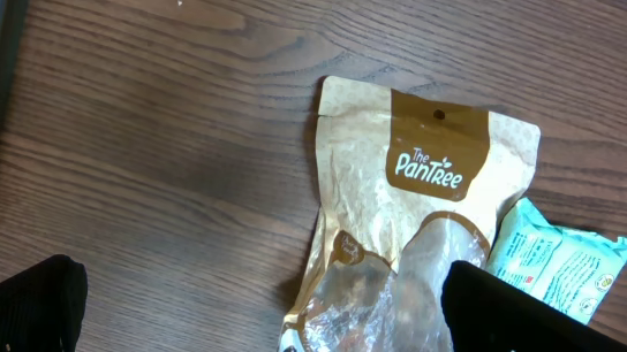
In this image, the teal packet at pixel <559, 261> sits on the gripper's right.
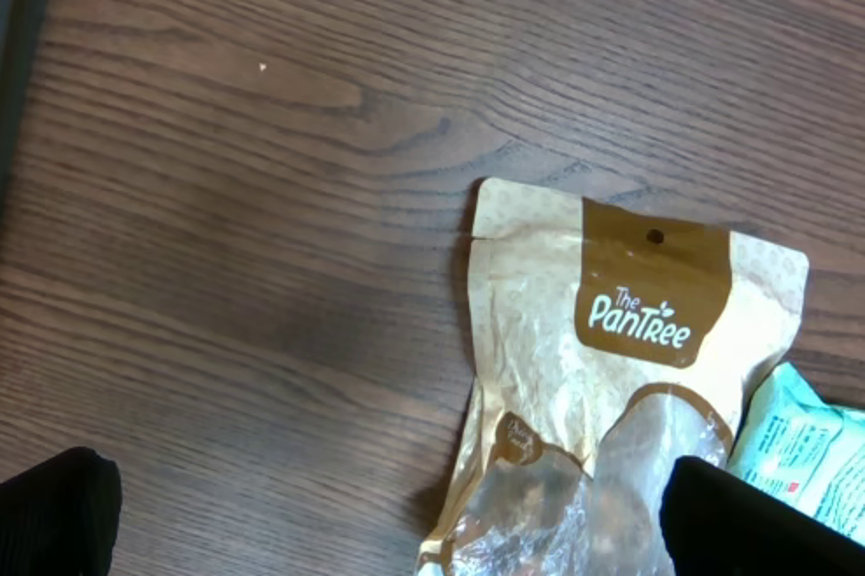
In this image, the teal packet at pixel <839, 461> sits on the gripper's right.
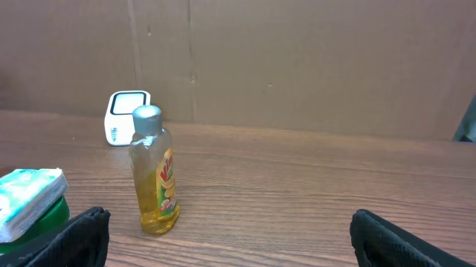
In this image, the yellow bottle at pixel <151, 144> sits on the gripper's left.
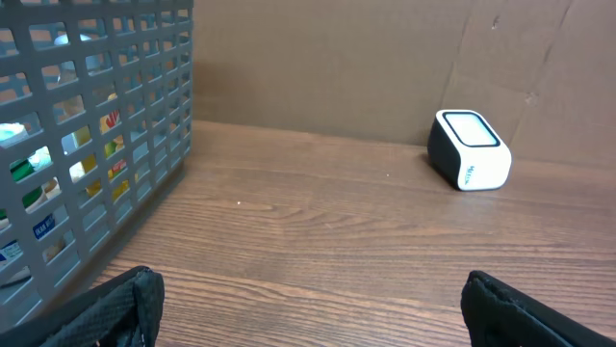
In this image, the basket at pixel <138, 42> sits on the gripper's left.
